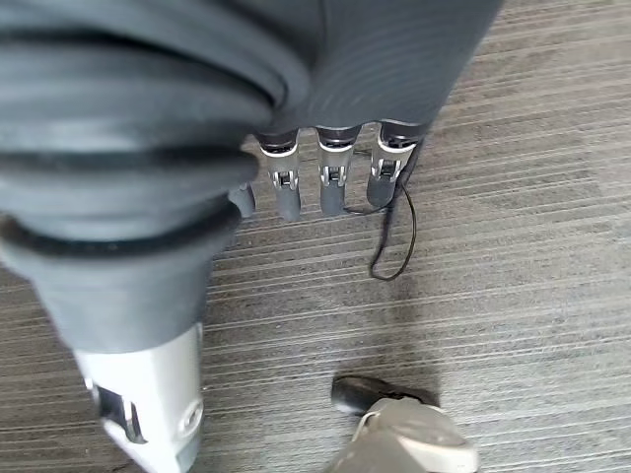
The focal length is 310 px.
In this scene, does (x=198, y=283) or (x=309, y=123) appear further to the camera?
(x=309, y=123)

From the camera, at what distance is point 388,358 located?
22.71 inches

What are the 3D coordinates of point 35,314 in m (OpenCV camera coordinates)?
(-0.559, 0.132, 0.659)

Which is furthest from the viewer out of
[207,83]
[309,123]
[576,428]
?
[576,428]

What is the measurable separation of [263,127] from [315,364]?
22.28 inches

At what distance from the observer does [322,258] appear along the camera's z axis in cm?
61.3

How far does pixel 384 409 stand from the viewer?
48.3 cm

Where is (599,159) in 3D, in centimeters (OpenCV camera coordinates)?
(57.0, -17.8, 58.8)

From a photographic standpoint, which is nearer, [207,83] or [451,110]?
[207,83]

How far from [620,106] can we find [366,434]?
77.7 centimetres

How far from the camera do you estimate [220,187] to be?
0.06 metres

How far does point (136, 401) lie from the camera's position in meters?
0.06

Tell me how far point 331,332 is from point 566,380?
0.41 metres

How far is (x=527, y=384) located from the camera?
547 mm

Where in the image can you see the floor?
(513,256)

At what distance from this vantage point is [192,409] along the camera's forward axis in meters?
0.07

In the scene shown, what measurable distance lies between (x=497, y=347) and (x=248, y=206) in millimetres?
575

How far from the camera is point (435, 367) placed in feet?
1.86
